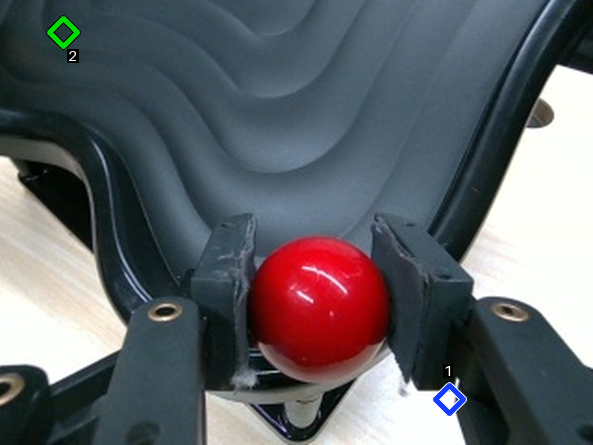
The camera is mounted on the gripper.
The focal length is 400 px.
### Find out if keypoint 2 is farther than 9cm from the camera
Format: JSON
{"value": true}

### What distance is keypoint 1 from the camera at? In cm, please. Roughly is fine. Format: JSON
{"value_cm": 21}

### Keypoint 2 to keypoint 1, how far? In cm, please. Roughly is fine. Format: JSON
{"value_cm": 28}

